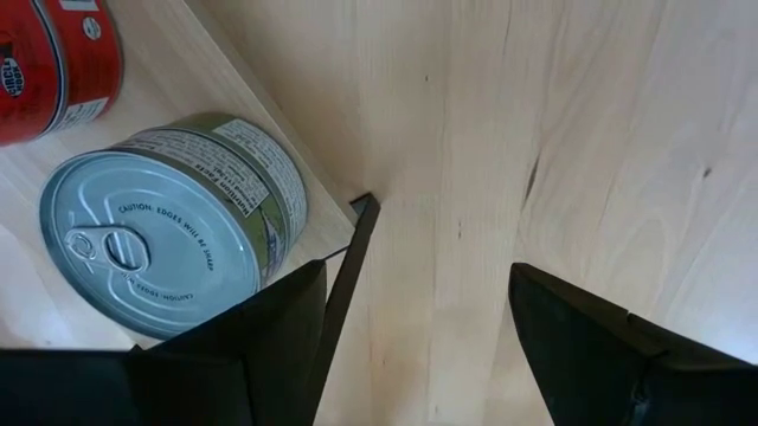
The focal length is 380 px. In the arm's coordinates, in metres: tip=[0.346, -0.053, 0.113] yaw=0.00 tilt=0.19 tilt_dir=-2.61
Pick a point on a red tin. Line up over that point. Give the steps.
Red tin: at (47, 59)
Going straight down, the gripper lands at: (436, 158)
Offset right in the image ≈ -0.140 m
Offset up in the image ≈ 0.057 m
Image right, in the arm's axes = (cos(yaw), sin(yaw)) = (cos(0.00), sin(0.00)) = (1.000, 0.000)
Image up, in the arm's axes = (-sin(yaw), cos(yaw)) = (0.000, 1.000)
Move = offset right × image right + offset up × image up = -0.140 × (1.000, 0.000) + 0.057 × (0.000, 1.000) = (-0.140, 0.057) m
Target = tip + move = (0.346, -0.053) + (-0.140, 0.057) = (0.206, 0.004) m
Distance to move = √((-0.140)² + 0.057²) = 0.151 m
Lined up before moving (within 0.02 m)? 0.151 ≥ 0.02, so no
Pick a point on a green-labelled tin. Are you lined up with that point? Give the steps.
Green-labelled tin: at (154, 231)
Going straight down, the gripper lands at: (436, 158)
Offset right in the image ≈ -0.100 m
Offset up in the image ≈ -0.001 m
Image right, in the arm's axes = (cos(yaw), sin(yaw)) = (cos(0.00), sin(0.00)) = (1.000, 0.000)
Image up, in the arm's axes = (-sin(yaw), cos(yaw)) = (0.000, 1.000)
Move = offset right × image right + offset up × image up = -0.100 × (1.000, 0.000) + (-0.001) × (0.000, 1.000) = (-0.100, -0.001) m
Target = tip + move = (0.346, -0.053) + (-0.100, -0.001) = (0.246, -0.054) m
Distance to move = √((-0.100)² + (-0.001)²) = 0.100 m
Lined up (within 0.02 m)? 0.100 ≥ 0.02, so no
